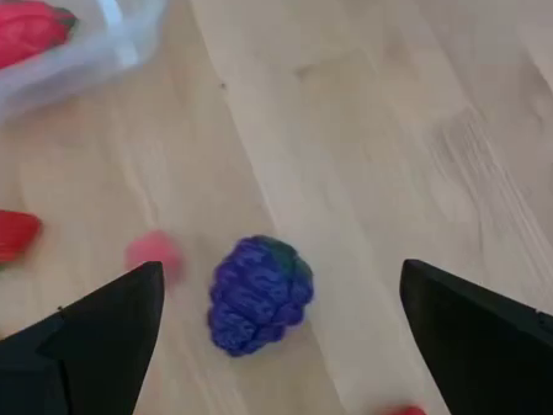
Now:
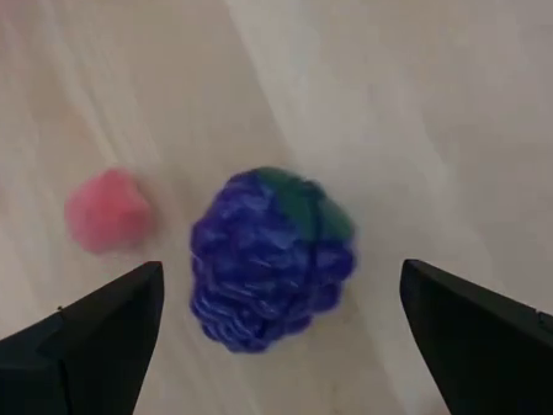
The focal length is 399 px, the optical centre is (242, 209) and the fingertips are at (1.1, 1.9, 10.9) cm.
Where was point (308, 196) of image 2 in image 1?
[288, 252]
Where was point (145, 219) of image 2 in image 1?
[177, 263]
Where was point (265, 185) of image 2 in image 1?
[262, 244]
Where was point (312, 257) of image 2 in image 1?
[289, 288]
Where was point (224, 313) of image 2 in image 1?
[231, 322]
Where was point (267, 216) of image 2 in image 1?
[264, 262]
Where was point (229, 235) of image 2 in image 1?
[240, 273]
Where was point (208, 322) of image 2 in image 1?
[218, 330]
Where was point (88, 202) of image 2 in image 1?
[139, 250]
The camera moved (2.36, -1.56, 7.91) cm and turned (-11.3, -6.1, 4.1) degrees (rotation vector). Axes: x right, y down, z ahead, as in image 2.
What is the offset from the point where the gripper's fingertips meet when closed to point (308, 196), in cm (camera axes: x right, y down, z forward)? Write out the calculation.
Same point in image 1: (288, 252)
Lens distortion: small
Corrected for the turn = (288, 252) rotated by (11.3, 6.1, -4.1) degrees = (332, 168)
Disparity in y = 168 − 196 = -28 px
Pixels from centre = 168 − 209 = -41 px
Depth = (focal length × move down − pixels from centre × move ahead) ÷ disparity = (399 × (-1.56) − (-41) × 7.91) ÷ (-28) = (-622.44 − (-324.31)) ÷ (-28) = -298.13 ÷ (-28) = 10.6 cm
Right of the camera = (x − centre x) × depth ÷ focal length = (308 − 242) × 10.6 ÷ 399 = 1.8 cm
Down from the camera = (y − centre y) × depth ÷ focal length = (196 − 209) × 10.6 ÷ 399 = -0.3 cm
From the fingertips = (right, down, depth) − fingertips = (1.8, -0.3, 10.6) − (1.1, 1.9, 10.9) = (0.7, -2.2, -0.3) cm
If I closed now, would that point be between the fingertips? no
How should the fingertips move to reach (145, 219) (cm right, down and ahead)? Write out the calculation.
Same point in image 1: (177, 263)
Lens distortion: small
Corrected for the turn = (177, 263) rotated by (11.3, 6.1, -4.1) degrees = (222, 187)
Disparity in x = 222 − 145 = 77 px
Pixels from centre = 222 − 242 = -20 px
Depth = (focal length × move right − pixels from centre × move ahead) ÷ disparity = (399 × 2.36 − (-20) × 7.91) ÷ 77 = (941.64 − (-158.2)) ÷ 77 = 1099.84 ÷ 77 = 14.3 cm
Right of the camera = (x − centre x) × depth ÷ focal length = (145 − 242) × 14.3 ÷ 399 = -3.5 cm
Down from the camera = (y − centre y) × depth ÷ focal length = (219 − 209) × 14.3 ÷ 399 = 0.4 cm
From the fingertips = (right, down, depth) − fingertips = (-3.5, 0.4, 14.3) − (1.1, 1.9, 10.9) = (-4.6, -1.5, 3.4) cm
If I closed now, would that point be between the fingertips? no
